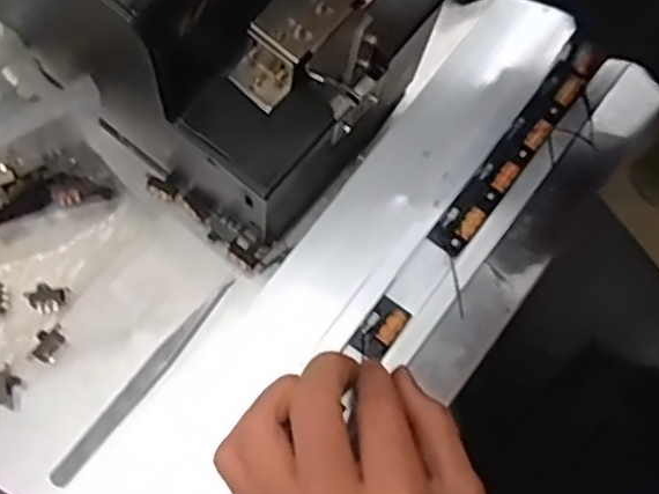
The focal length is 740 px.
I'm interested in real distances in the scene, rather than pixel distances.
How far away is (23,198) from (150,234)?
0.222ft

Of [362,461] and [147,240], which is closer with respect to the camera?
[362,461]

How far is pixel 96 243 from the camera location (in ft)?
1.234

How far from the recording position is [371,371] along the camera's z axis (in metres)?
0.329

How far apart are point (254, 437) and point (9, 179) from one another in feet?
0.616

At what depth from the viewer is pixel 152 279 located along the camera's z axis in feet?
1.227

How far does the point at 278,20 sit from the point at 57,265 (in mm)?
170

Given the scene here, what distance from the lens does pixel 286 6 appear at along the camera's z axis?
30.8 centimetres

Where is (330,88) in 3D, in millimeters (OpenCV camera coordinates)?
(0, -68, 324)

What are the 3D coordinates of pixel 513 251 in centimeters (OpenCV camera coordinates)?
(9.7, 0.3, 39.5)

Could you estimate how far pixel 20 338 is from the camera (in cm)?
36.1

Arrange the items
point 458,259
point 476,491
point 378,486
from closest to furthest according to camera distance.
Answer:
point 378,486 → point 476,491 → point 458,259

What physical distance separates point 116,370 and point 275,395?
103 mm

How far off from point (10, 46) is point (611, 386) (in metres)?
0.389

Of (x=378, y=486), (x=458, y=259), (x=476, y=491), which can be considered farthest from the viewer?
(x=458, y=259)

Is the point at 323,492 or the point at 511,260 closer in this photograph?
the point at 323,492

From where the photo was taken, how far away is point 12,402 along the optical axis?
350 mm

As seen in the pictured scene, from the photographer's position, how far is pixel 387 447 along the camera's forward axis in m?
0.285

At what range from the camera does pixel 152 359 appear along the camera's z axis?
358mm

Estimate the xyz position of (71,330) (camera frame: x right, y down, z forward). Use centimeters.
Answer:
(-13.1, 4.2, 36.5)

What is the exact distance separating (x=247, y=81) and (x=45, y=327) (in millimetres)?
160

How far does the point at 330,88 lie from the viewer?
0.324 m

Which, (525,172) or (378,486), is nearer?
(378,486)
